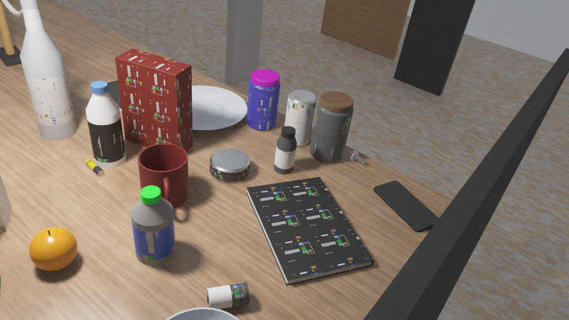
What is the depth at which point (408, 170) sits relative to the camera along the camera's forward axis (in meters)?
2.598

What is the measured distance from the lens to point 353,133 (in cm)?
286.8

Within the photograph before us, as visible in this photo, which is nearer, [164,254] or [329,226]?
[164,254]

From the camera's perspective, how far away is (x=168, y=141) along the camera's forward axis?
3.145 feet

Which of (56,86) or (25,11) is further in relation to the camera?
(56,86)

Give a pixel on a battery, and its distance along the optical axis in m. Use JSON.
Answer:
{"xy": [94, 167], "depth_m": 0.898}

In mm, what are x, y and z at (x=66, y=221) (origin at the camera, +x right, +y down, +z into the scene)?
(-389, 111, 790)

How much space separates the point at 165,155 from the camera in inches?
34.30

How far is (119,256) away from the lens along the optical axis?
29.16 inches

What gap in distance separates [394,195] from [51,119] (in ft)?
2.466

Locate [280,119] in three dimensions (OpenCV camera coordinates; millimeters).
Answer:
(-11, -105, 1155)

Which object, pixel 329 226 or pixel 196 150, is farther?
pixel 196 150

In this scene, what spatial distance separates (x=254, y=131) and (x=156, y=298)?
1.697ft

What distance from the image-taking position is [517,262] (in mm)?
2091

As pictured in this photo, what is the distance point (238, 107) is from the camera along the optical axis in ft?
3.782

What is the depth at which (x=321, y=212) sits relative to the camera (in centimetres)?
86.3

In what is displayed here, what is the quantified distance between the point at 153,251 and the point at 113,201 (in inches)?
7.42

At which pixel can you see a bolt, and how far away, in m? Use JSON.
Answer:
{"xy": [355, 157], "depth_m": 1.028}

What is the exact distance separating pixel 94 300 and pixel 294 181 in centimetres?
43.6

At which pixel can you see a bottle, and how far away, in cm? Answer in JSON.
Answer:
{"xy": [105, 127], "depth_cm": 86.4}

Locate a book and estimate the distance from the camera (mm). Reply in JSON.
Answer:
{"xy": [307, 230], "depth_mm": 818}
